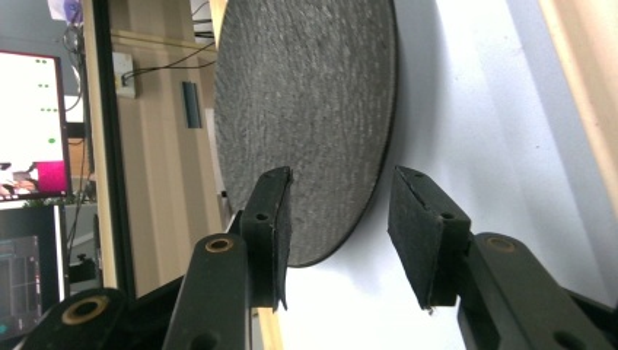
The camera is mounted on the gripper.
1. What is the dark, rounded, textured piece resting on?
It is on a pale, smooth surface.
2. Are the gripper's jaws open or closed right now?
They are open.
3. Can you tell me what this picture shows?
A black two-fingered gripper reaches toward a dark grey, rounded, textured piece on a pale surface with wooden edges, with monitors and cables off to the left.
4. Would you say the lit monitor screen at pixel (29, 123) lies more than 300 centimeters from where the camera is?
nope
